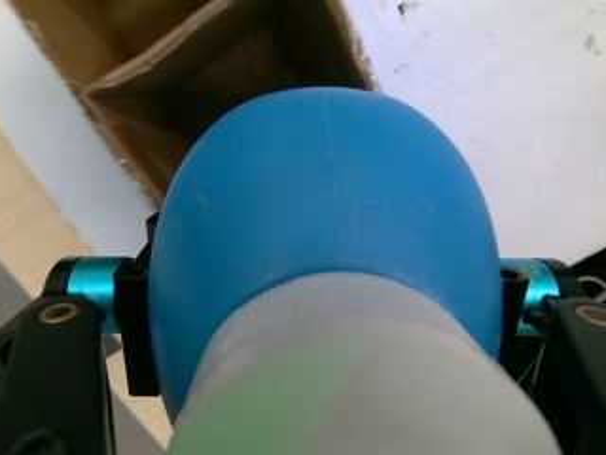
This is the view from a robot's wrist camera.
**Distance of the surface at (565, 237) from the lens? Answer in cm. Tell me briefly.**
Around 36.4cm.

**How far apart are the surface at (319, 302) and the surface at (10, 266) in real space, point to point? Answer in cm. Tell me briefly.**
Around 35.3cm.

**Checking: how far is the surface at (148, 31) from the surface at (481, 78)? Answer in cm. Tell me briefly.**
approx 24.9cm

**Which object lies further away from the lens, the surface at (319, 302) or the surface at (10, 266)? Tell me briefly.**
It would be the surface at (10, 266).

**How far back from the lens is the surface at (481, 78)? Answer in cm. Tell me briefly.**
The surface at (481, 78) sits about 32.2cm away.

**How far from the camera would you say the surface at (239, 48) is? Answer in cm. Tell me briefly.**
Somewhere near 29.7cm.

